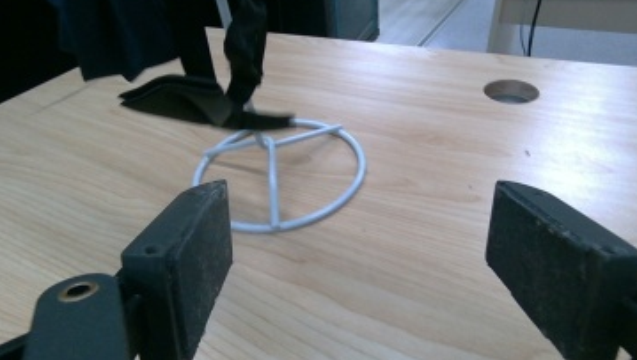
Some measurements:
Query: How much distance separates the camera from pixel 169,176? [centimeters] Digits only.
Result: 32.2
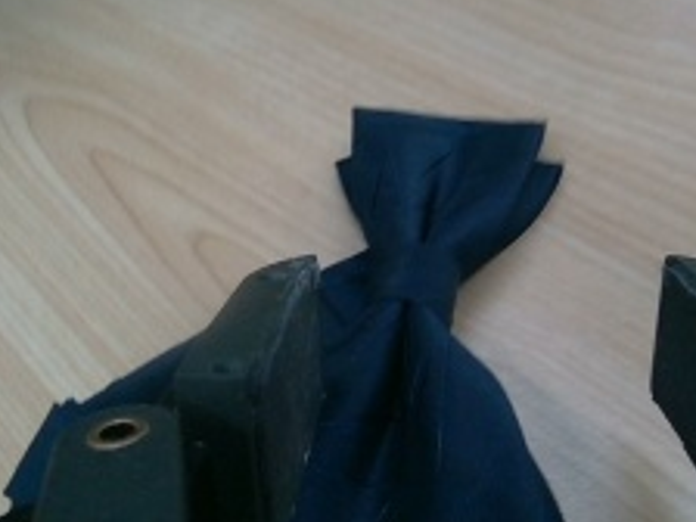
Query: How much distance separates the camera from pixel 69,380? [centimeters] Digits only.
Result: 15.3
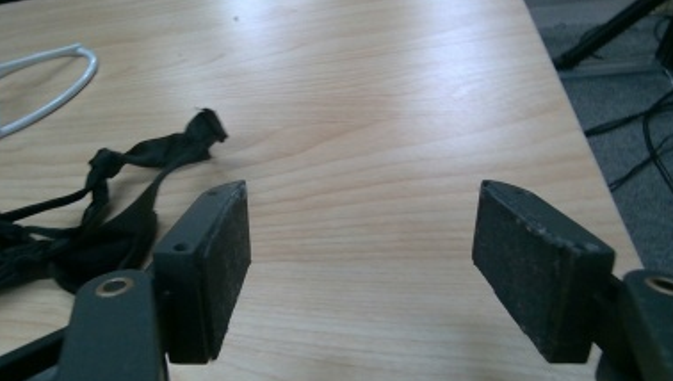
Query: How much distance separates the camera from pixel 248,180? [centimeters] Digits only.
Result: 19.3
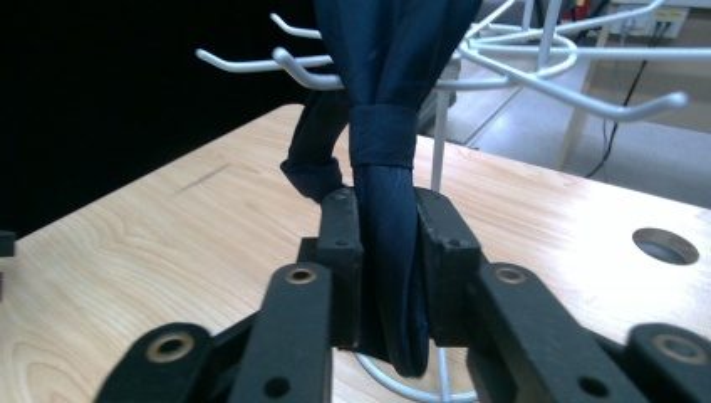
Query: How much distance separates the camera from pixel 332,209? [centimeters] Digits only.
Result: 9.1
